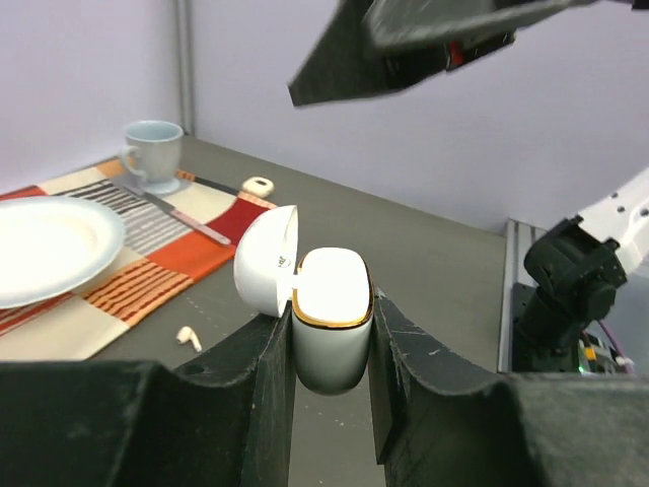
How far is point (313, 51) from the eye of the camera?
216 millimetres

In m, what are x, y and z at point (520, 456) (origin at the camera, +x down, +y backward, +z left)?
(0.018, -0.034, -0.016)

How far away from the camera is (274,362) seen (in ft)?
0.27

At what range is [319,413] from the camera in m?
0.37

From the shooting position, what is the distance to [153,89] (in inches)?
31.53

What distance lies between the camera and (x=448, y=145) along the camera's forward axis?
718 mm

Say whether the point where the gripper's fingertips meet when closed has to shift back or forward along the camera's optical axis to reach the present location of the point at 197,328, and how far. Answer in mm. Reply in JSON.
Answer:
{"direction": "forward", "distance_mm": 279}

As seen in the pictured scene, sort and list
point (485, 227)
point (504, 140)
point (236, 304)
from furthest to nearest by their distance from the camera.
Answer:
1. point (485, 227)
2. point (504, 140)
3. point (236, 304)

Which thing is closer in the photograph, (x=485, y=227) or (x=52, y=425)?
(x=52, y=425)

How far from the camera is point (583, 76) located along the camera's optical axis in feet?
1.96

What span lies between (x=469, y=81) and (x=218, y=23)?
1.629 feet

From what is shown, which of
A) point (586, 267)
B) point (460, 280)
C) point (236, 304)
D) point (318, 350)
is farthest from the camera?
point (460, 280)

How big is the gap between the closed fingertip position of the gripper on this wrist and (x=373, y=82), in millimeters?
145

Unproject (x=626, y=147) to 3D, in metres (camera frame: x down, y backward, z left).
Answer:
(-0.154, -0.623, -0.472)

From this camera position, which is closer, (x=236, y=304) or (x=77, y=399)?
(x=77, y=399)

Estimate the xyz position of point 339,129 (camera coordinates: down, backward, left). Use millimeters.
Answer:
(-227, -785, -19)

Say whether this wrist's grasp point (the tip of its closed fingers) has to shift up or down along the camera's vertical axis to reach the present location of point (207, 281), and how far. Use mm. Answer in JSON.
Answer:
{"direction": "down", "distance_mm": 27}

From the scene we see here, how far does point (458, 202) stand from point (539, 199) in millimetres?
141

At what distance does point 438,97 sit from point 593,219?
375mm

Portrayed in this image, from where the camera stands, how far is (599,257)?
38.2 centimetres

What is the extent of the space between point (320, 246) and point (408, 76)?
368mm

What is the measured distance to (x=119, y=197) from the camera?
60.4cm

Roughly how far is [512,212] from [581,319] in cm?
36.2

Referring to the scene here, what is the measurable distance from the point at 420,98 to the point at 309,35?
0.23 meters

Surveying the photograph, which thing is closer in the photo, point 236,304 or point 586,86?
point 236,304

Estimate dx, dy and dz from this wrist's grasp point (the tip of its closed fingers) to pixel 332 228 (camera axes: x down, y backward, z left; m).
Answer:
(-0.044, -0.482, -0.003)

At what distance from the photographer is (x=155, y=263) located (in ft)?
1.64
